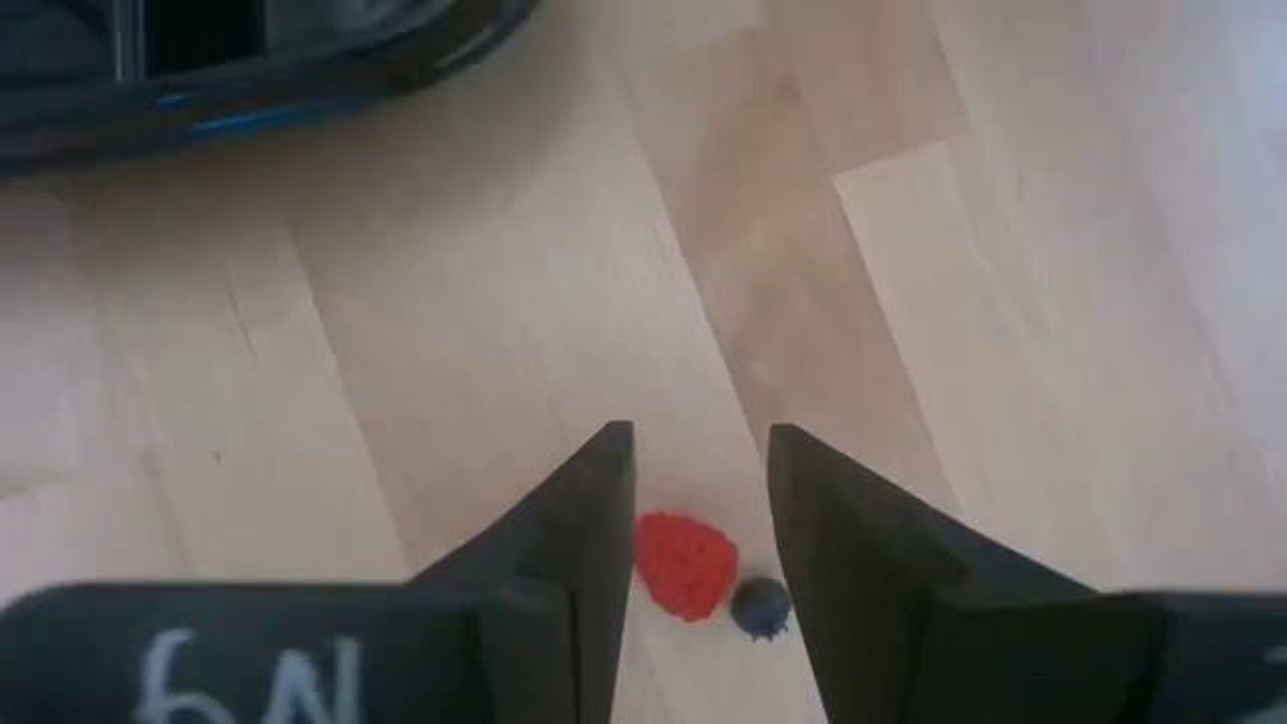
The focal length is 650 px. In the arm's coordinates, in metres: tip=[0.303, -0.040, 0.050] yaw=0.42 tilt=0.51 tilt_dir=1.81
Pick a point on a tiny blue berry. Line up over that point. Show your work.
Tiny blue berry: at (759, 606)
Going straight down, the gripper lands at: (660, 467)
Offset right in the picture ≈ 0.024 m
Offset up in the picture ≈ -0.034 m
Picture right, in the arm's axes = (cos(yaw), sin(yaw)) = (cos(0.42), sin(0.42)) = (0.913, 0.408)
Picture up, in the arm's axes = (-sin(yaw), cos(yaw)) = (-0.408, 0.913)
Move = offset right · picture right + offset up · picture up = 0.024 · (0.913, 0.408) + (-0.034) · (-0.408, 0.913) = (0.036, -0.021) m
New position = tip + move = (0.303, -0.040) + (0.036, -0.021) = (0.339, -0.061) m
Distance to move = √(0.036² + (-0.021)²) = 0.042 m
Already lined up (within 0.02 m)? 0.042 ≥ 0.02, so no
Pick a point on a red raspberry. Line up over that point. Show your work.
Red raspberry: at (684, 564)
Going straight down, the gripper lands at: (660, 467)
Offset right in the picture ≈ 0.004 m
Offset up in the picture ≈ -0.023 m
Picture right, in the arm's axes = (cos(yaw), sin(yaw)) = (cos(0.42), sin(0.42)) = (0.913, 0.408)
Picture up, in the arm's axes = (-sin(yaw), cos(yaw)) = (-0.408, 0.913)
Move = offset right · picture right + offset up · picture up = 0.004 · (0.913, 0.408) + (-0.023) · (-0.408, 0.913) = (0.013, -0.019) m
New position = tip + move = (0.303, -0.040) + (0.013, -0.019) = (0.316, -0.059) m
Distance to move = √(0.013² + (-0.019)²) = 0.023 m
Already lined up (within 0.02 m)? 0.023 ≥ 0.02, so no
